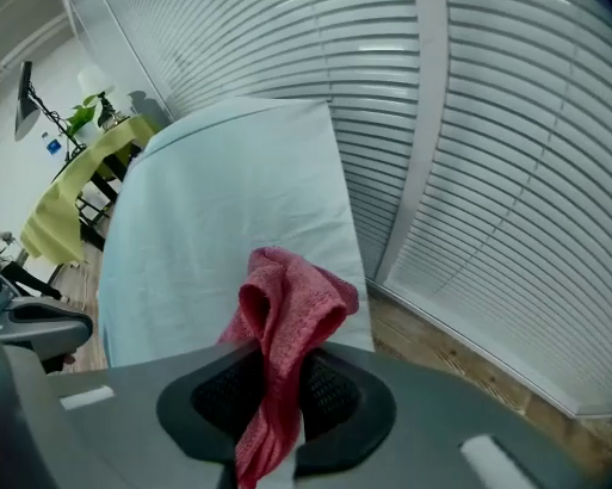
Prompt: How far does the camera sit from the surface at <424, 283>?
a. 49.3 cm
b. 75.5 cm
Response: a

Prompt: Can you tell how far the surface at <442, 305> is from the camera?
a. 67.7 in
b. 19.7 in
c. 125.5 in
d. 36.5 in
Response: b

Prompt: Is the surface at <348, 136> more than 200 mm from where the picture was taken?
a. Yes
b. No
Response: a

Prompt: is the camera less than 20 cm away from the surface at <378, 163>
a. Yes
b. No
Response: b

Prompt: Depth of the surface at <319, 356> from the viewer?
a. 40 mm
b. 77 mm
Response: b

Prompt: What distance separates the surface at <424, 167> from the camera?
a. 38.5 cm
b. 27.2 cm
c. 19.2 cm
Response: b

